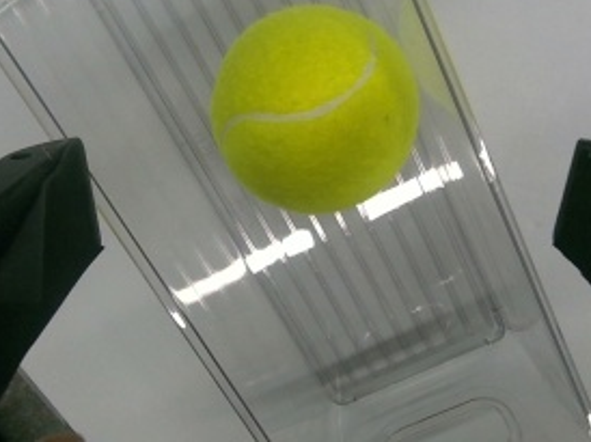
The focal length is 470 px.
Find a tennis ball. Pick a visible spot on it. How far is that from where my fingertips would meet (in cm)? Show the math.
Where the fingertips would meet: at (327, 163), depth ≈ 10.8 cm
Tennis ball: at (313, 100), depth ≈ 12.3 cm
Forward = object depth − fingertip depth = 12.3 − 10.8 = 1.5 cm
Right of the fingertips ≈ -0.3 cm
Down from the fingertips ≈ -1.7 cm
Straight-line distance = √(forward² + right² + down²) = √(1.5² + (-0.3)² + (-1.7)²) = 2.3 cm
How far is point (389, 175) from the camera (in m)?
0.140
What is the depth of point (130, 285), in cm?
21.2
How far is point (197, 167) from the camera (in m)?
0.196
